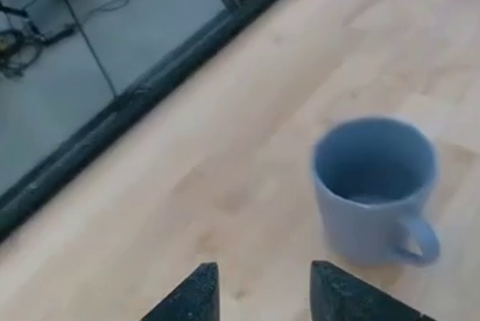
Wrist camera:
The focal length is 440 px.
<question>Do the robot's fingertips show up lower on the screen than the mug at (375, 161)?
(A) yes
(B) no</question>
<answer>(A)</answer>
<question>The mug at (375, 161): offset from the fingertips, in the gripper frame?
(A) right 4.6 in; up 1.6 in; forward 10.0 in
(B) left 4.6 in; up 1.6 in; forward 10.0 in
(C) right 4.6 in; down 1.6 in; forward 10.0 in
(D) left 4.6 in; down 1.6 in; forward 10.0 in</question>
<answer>(C)</answer>
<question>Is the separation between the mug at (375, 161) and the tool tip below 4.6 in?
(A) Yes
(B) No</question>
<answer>(B)</answer>
